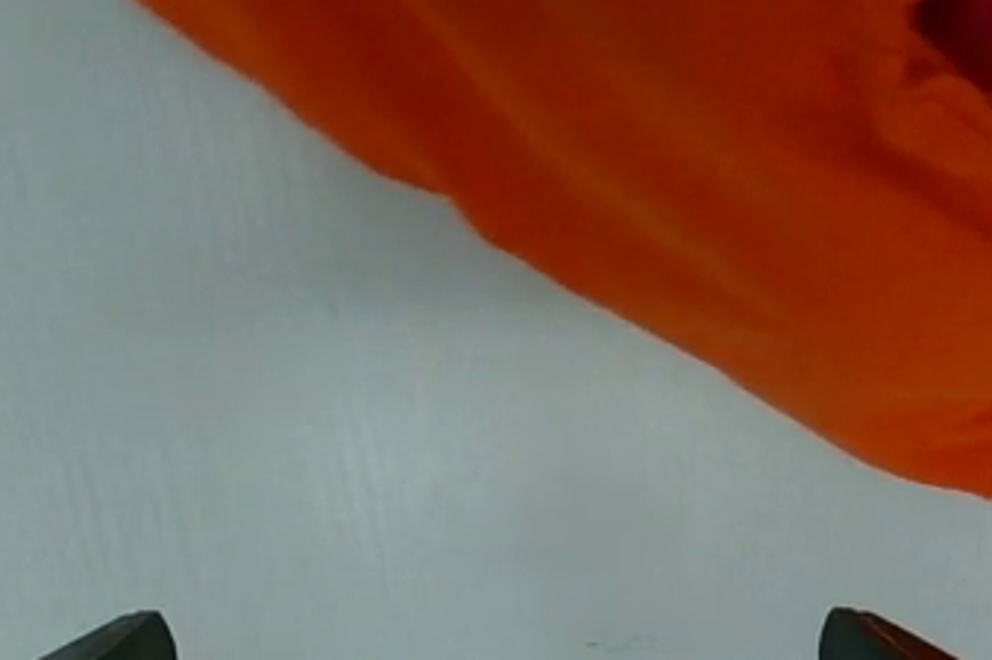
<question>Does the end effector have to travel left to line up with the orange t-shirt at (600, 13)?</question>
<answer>no</answer>
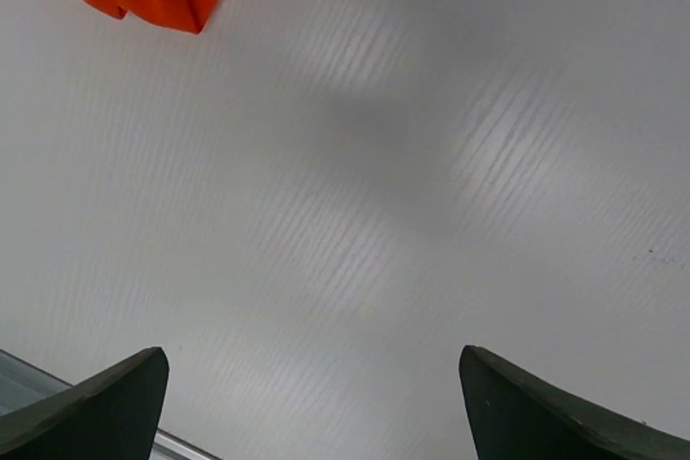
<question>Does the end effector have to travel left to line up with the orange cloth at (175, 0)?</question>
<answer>yes</answer>
